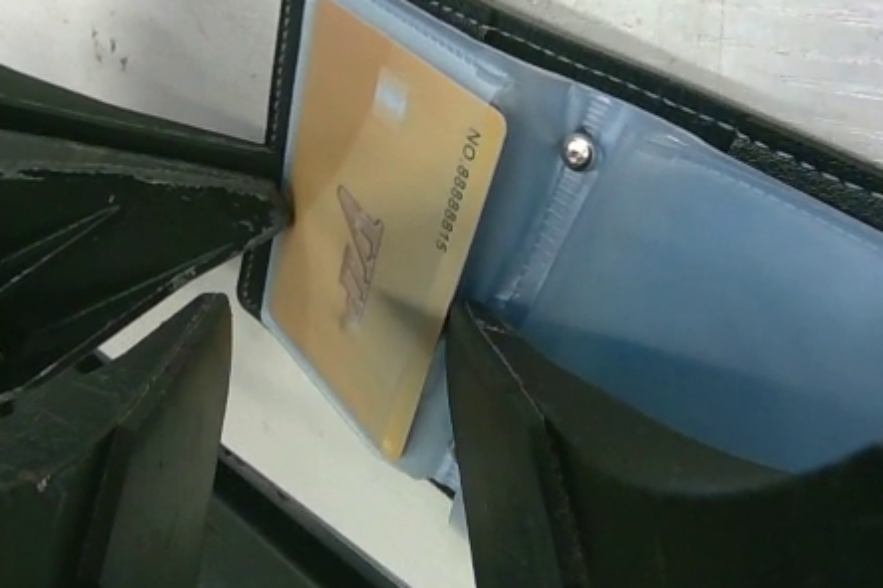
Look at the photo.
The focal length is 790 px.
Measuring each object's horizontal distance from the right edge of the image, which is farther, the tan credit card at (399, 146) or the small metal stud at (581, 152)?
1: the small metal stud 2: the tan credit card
2
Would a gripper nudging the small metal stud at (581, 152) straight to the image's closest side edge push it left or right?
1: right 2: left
1
